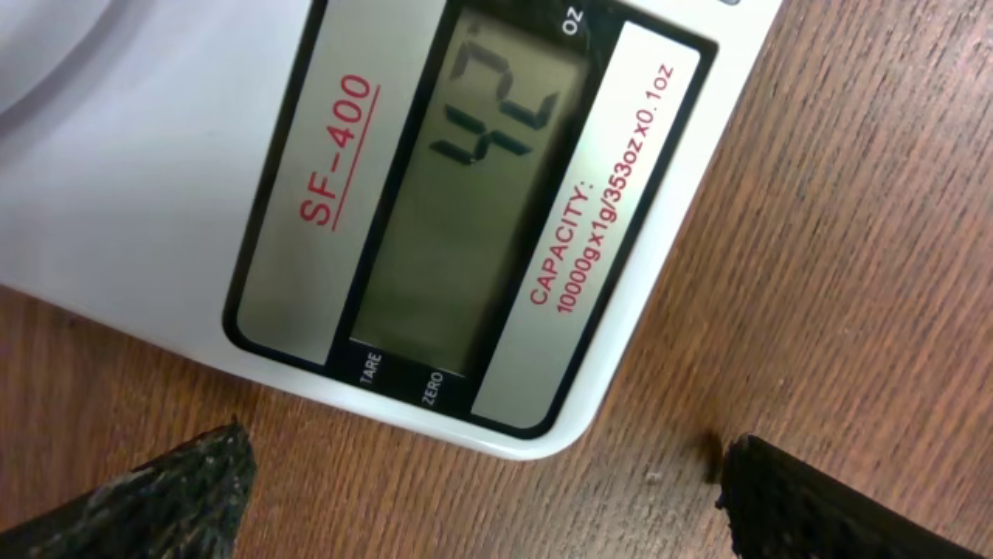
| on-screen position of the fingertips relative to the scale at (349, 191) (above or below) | below |
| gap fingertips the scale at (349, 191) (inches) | 2.2 |
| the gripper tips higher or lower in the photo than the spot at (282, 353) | lower |
